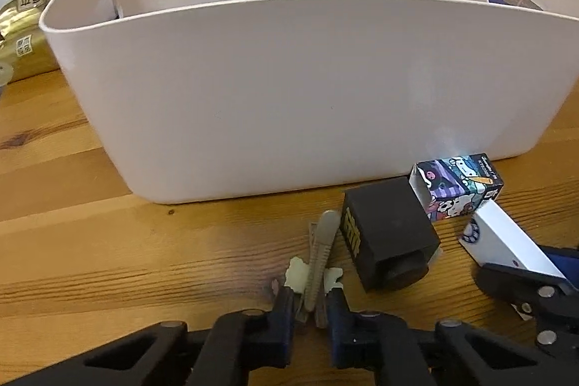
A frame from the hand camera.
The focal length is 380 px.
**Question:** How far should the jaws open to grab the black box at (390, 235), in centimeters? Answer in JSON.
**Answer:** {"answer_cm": 4.1}

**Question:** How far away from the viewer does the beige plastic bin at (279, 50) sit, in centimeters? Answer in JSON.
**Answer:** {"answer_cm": 12.3}

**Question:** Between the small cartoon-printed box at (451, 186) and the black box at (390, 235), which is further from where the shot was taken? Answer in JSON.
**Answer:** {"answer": "small cartoon-printed box"}

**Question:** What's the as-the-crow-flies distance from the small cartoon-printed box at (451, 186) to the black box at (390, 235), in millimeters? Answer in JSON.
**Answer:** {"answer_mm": 55}

